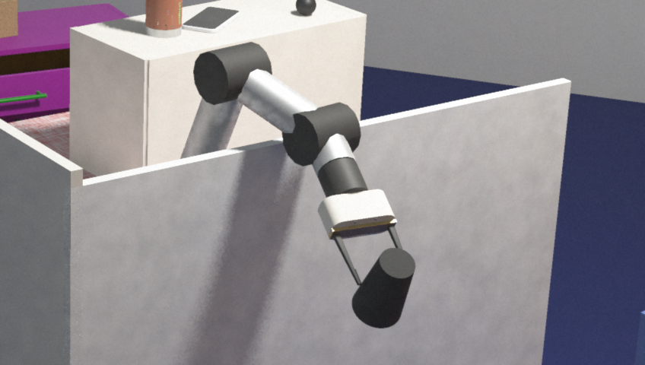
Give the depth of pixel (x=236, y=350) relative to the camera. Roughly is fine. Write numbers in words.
Three hundred centimetres
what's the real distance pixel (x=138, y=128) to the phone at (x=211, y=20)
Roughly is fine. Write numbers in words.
Twenty-nine centimetres
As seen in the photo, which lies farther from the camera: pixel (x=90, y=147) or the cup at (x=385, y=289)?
Pixel (x=90, y=147)
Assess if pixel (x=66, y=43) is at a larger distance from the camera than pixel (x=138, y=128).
Yes
